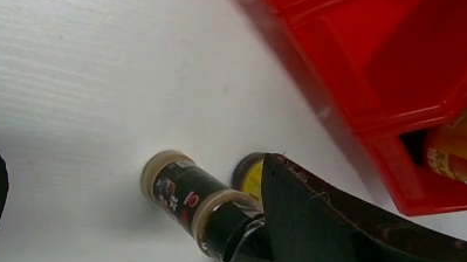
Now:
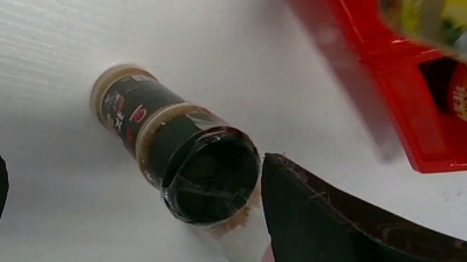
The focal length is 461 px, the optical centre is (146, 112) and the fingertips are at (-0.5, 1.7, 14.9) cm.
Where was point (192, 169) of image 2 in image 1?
[245, 246]
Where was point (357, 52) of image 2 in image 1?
[350, 127]
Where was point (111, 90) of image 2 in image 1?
[161, 175]
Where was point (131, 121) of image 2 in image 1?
[186, 204]
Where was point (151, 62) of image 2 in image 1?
[188, 146]
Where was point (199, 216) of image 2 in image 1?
out of view
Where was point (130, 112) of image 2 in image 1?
[183, 197]
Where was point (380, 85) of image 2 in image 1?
[369, 150]
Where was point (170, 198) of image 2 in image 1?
out of view
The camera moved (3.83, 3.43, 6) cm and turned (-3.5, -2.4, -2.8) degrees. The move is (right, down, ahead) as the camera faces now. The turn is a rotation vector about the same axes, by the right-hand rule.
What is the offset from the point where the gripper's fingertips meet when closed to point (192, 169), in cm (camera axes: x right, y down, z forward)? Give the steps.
Match in image 1: (245, 246)
Lens distortion: small
Corrected for the turn = (245, 246) rotated by (3.5, 2.4, 2.8) degrees = (258, 222)
Disparity in x = 258 − 192 = 66 px
Pixels from centre = 258 − 146 = 112 px
Depth = (focal length × move right − pixels from centre × move ahead) ÷ disparity = (461 × 3.83 − 112 × 6) ÷ 66 = (1765.63 − 672) ÷ 66 = 1093.63 ÷ 66 = 16.6 cm
Right of the camera = (x − centre x) × depth ÷ focal length = (192 − 146) × 16.6 ÷ 461 = 1.7 cm
Down from the camera = (y − centre y) × depth ÷ focal length = (169 − 112) × 16.6 ÷ 461 = 2.1 cm
Offset = (right, down, depth) − fingertips = (1.7, 2.1, 16.6) − (-0.5, 1.7, 14.9) = (2.2, 0.4, 1.7) cm
Would closing now pinch that exact spot? maybe
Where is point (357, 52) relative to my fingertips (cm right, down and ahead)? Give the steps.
Match in image 1: (350, 127)
Lens distortion: small
Corrected for the turn = (350, 127) rotated by (3.5, 2.4, 2.8) degrees = (373, 109)
Disparity in y = 109 − 52 = 57 px
Pixels from centre = 109 − 112 = -3 px
Depth = (focal length × move down − pixels from centre × move ahead) ÷ disparity = (461 × 3.43 − (-3) × 6) ÷ 57 = (1581.23 − (-18)) ÷ 57 = 1599.23 ÷ 57 = 28.1 cm
Right of the camera = (x − centre x) × depth ÷ focal length = (357 − 146) × 28.1 ÷ 461 = 12.9 cm
Down from the camera = (y − centre y) × depth ÷ focal length = (52 − 112) × 28.1 ÷ 461 = -3.7 cm
Offset = (right, down, depth) − fingertips = (12.9, -3.7, 28.1) − (-0.5, 1.7, 14.9) = (13.4, -5.4, 13.2) cm
Would closing now pinch that exact spot? no
